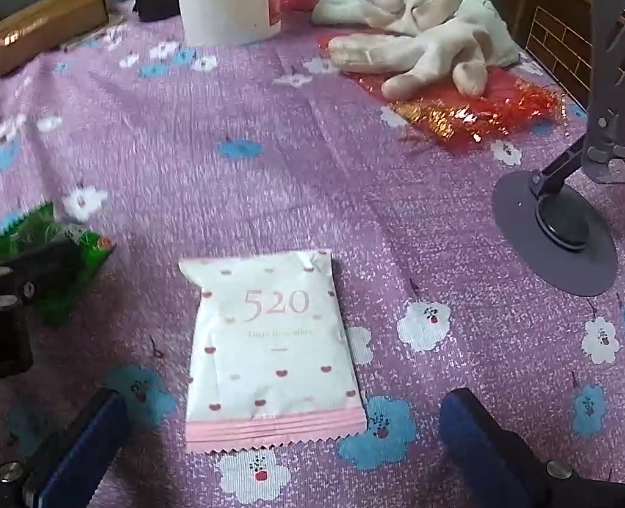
**What depth does the camera see pixel (x=33, y=152) at (m)?**
approximately 0.178 meters

**Estimate the distance from the camera to pixel (x=273, y=161). Measure in m.**
approximately 0.175 meters

**Are the camera and pixel (x=13, y=314) less than 0.05 meters apart? Reply YES or NO.**
NO

